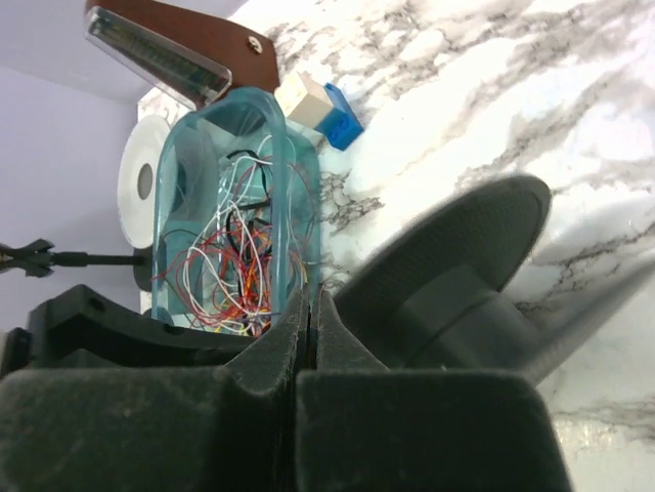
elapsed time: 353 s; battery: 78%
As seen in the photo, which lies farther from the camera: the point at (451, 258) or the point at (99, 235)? point at (99, 235)
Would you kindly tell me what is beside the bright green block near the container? The block near the container is actually blue, and a cream-coloured block is beside it.
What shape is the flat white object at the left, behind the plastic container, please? Round, like a disc.
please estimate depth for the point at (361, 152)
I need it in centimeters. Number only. 41
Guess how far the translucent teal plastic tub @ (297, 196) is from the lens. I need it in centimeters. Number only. 44
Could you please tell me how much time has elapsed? 353 s
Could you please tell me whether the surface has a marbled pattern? Yes, it does.
